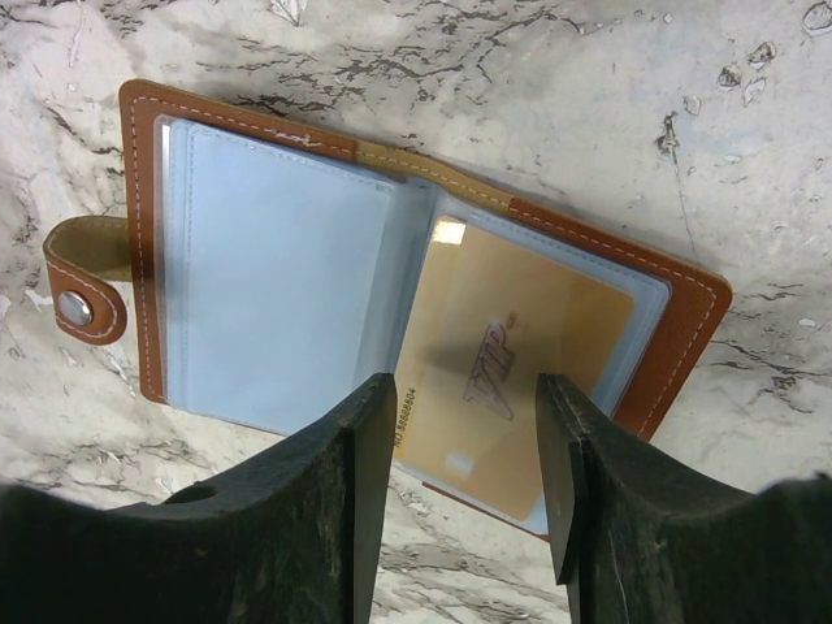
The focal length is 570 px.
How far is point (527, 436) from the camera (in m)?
0.163
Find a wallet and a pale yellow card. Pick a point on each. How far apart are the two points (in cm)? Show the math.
Wallet: pixel (329, 260), depth ≈ 14.9 cm
Pale yellow card: pixel (518, 319), depth ≈ 14.7 cm
Gap across the image ≈ 5.2 cm
Depth gap = 14.9 − 14.7 = 0.2 cm
Straight-line distance = √(gap across the image² + depth gap²) = √(5.2² + 0.2²) = 5.2 cm
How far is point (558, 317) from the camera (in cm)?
14.5
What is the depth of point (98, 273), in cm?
15.1
